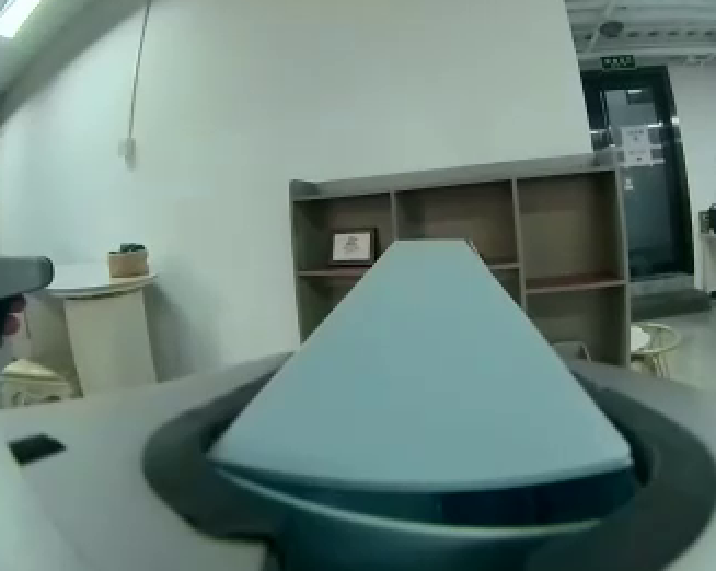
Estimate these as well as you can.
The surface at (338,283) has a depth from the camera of 106cm.
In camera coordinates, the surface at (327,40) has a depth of 93cm.
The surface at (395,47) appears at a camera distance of 84cm.
